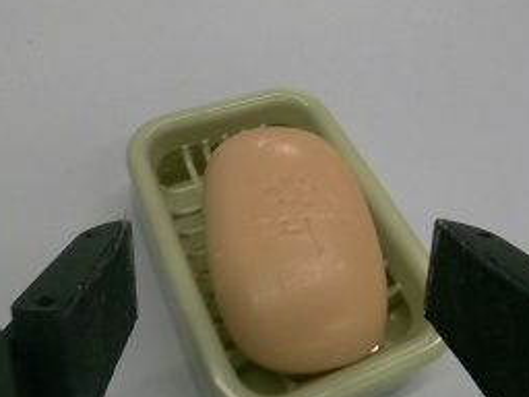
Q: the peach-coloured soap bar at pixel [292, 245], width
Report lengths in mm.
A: About 54 millimeters.
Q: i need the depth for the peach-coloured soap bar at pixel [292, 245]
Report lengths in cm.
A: Depth: 13.9 centimeters.
